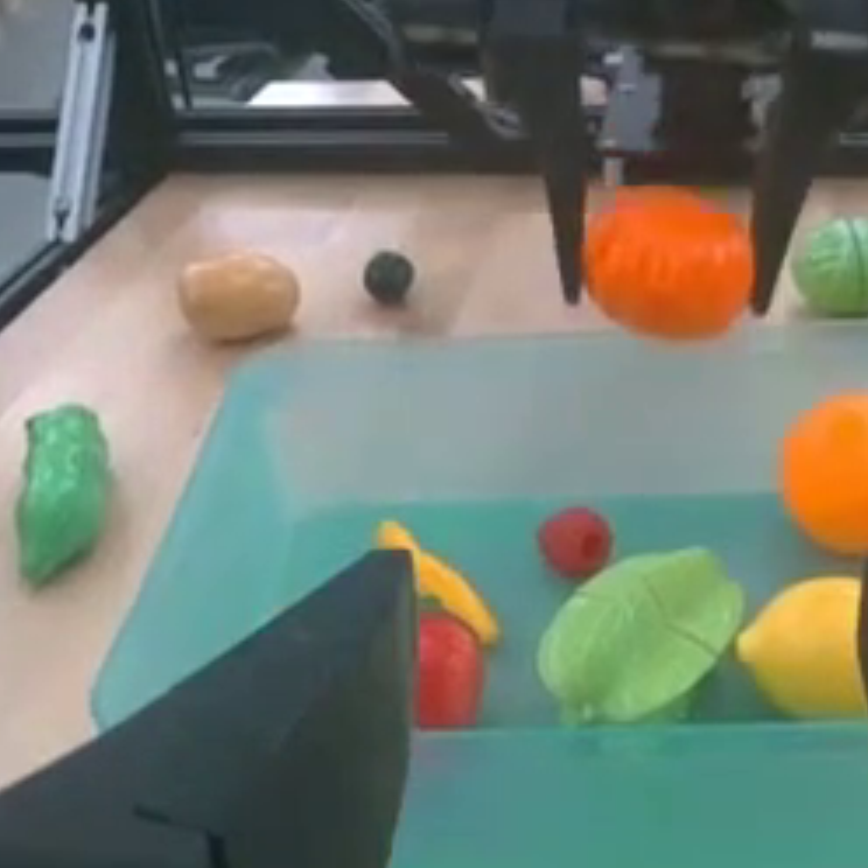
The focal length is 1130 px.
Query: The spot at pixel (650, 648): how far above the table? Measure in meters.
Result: 0.035 metres.
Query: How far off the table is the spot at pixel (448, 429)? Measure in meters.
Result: 0.029 metres.
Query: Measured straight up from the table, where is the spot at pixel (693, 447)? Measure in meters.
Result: 0.019 metres.
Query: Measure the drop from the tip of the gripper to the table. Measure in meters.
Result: 0.183 metres.
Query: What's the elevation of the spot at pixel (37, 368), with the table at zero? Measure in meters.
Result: 0.000 metres.
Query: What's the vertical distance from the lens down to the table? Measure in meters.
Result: 0.260 metres.
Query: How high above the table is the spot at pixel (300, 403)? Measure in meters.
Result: 0.047 metres.
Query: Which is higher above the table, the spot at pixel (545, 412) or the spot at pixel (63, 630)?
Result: The spot at pixel (545, 412).
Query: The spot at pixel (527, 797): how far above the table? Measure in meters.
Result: 0.040 metres.
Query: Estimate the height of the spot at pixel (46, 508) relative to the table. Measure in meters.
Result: 0.023 metres.
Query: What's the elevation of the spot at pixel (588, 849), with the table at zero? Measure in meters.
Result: 0.016 metres.
